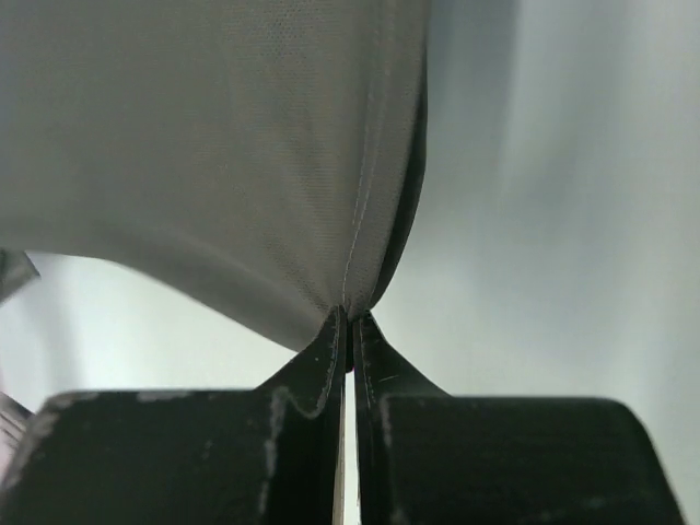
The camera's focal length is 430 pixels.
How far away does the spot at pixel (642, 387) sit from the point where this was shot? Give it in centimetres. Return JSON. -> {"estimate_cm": 17.5}
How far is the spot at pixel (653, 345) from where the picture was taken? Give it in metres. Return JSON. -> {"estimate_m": 0.170}
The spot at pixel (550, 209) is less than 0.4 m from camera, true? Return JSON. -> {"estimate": true}
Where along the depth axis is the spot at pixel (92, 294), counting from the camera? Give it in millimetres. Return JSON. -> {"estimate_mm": 420}
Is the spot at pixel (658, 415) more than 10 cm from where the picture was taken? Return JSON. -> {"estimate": true}
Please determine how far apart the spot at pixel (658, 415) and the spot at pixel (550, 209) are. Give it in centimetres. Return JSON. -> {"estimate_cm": 9.6}
